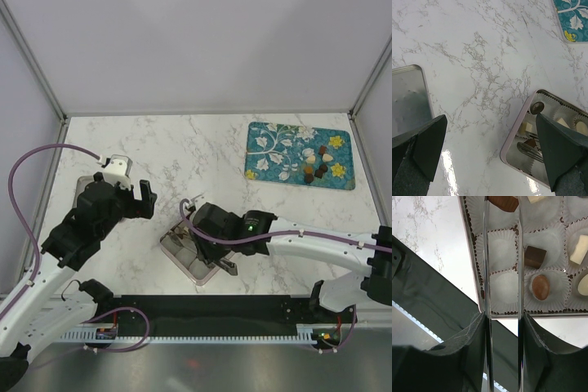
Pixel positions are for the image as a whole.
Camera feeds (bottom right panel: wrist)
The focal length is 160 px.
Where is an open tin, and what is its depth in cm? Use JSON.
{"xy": [552, 315], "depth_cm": 21.4}
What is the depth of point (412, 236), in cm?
27.2
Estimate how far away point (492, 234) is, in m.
0.210
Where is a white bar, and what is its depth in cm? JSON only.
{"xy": [582, 249], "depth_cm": 19.8}
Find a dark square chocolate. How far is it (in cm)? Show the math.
Location: (534, 256)
Endpoints: (531, 267), (536, 247)
Apparent size = sqrt((536 - 531)^2 + (267 - 247)^2) = 21 px
Real size ≈ 2.7 cm
Distance from the camera = focal length * real size / apparent size = 160 * 2.7 / 21 = 20.6 cm
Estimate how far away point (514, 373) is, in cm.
31.3
